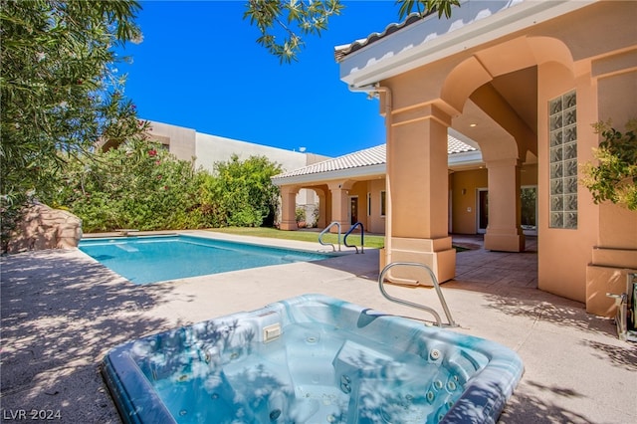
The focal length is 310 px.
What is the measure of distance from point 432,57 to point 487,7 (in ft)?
3.79

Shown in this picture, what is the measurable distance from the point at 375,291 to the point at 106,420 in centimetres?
455

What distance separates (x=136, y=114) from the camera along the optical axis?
4074 mm

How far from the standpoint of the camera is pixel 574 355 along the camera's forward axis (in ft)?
10.7

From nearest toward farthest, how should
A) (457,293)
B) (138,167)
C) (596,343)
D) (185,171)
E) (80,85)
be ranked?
1. (80,85)
2. (596,343)
3. (138,167)
4. (457,293)
5. (185,171)

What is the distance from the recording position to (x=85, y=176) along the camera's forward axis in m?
4.32

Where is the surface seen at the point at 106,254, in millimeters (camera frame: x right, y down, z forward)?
(-9791, 1958, 14156)

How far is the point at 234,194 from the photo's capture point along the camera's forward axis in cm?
2414

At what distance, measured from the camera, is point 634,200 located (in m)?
3.55

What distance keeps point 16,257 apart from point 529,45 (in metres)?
14.5

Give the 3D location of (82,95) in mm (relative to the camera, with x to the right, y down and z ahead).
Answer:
(-2395, -1185, 3098)

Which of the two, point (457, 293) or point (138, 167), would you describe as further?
point (457, 293)

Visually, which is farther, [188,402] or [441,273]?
[441,273]

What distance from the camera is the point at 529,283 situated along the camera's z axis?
645 cm

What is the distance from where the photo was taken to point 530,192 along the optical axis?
1564 centimetres

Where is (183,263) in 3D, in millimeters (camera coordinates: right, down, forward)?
(-5292, 2011, 12000)

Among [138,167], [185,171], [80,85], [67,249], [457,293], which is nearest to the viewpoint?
[80,85]

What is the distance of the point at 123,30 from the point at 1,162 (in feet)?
5.66

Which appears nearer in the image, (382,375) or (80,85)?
(80,85)

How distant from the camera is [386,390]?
3637mm

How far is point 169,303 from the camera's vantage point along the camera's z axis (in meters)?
5.10

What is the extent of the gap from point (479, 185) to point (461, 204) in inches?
60.4

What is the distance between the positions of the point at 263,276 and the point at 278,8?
5.85 meters
